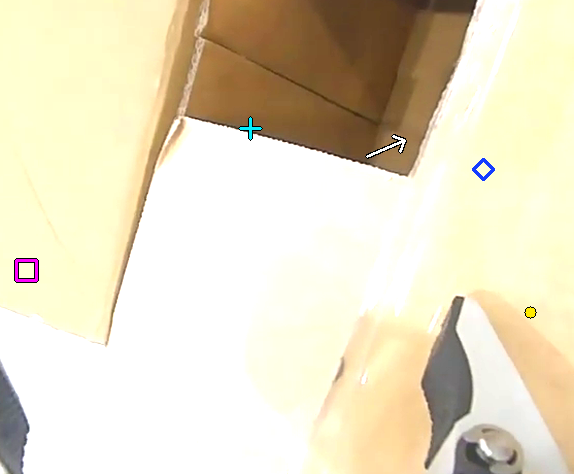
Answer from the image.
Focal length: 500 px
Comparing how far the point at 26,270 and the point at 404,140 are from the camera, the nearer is the point at 26,270.
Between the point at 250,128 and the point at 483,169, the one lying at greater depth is the point at 250,128.
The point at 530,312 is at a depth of 12 centimetres.
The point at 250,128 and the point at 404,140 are 11 centimetres apart.
